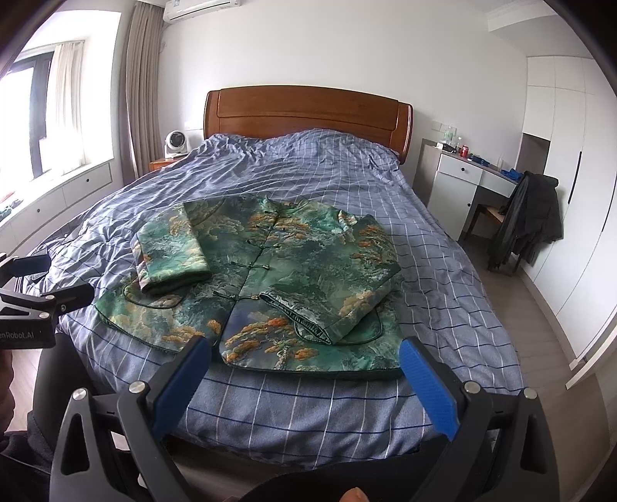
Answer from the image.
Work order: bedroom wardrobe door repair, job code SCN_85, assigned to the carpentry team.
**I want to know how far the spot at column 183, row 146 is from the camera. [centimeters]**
194.2 centimetres

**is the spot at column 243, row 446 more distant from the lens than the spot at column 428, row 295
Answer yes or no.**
no

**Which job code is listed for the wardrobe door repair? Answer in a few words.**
SCN_85

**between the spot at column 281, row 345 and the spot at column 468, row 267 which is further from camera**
the spot at column 468, row 267

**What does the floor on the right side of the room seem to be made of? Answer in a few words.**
Wood or wood-look planks

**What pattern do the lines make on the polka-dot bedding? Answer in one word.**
Checked

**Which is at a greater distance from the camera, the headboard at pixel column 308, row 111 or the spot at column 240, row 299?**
the headboard at pixel column 308, row 111

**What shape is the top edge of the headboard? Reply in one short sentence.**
Its top edge is gently curved, with rounded corners.

